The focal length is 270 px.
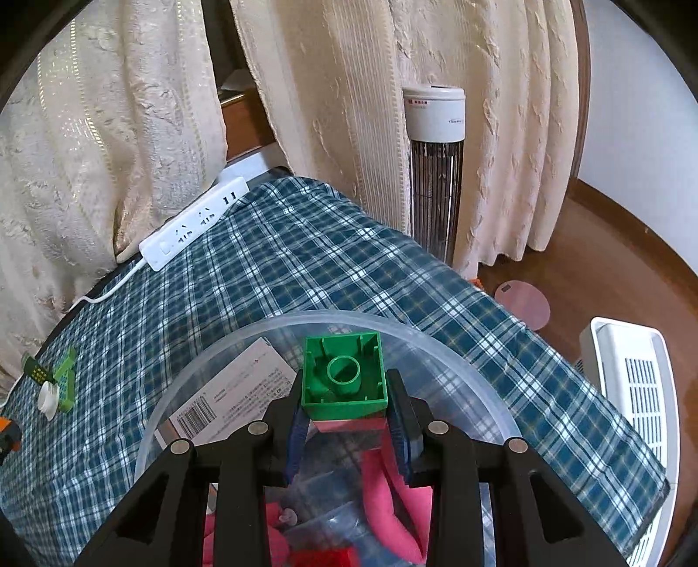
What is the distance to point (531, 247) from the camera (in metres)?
1.123

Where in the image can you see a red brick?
[326, 557]

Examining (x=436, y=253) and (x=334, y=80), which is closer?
(x=334, y=80)

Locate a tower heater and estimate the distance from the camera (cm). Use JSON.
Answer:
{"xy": [434, 174], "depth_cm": 45.4}

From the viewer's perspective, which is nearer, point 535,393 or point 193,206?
point 535,393

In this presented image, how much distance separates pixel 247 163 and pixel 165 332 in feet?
1.101

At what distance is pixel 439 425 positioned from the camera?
76 mm

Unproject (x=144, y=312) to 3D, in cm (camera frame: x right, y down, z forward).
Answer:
(-24.9, 0.8, 25.3)

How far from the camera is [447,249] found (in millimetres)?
629

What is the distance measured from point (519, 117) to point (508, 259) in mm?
742

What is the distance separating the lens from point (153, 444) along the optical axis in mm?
121

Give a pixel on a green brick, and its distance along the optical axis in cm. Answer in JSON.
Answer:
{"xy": [344, 377], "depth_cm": 10.3}

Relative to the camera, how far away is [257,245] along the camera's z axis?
11.11 inches

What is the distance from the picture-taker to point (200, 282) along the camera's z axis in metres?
0.261

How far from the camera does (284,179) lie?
1.145ft

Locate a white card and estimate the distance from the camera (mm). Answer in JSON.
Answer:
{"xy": [231, 396], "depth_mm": 138}

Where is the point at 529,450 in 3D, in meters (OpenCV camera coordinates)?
(0.052, 0.042, 0.057)

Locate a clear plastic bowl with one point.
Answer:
(442,370)

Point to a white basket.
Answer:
(631, 392)

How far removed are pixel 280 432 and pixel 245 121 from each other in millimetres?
476

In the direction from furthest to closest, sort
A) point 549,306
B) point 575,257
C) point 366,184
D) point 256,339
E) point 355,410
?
point 575,257, point 549,306, point 366,184, point 256,339, point 355,410

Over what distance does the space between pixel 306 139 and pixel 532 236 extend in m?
1.167

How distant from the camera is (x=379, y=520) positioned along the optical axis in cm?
9.9
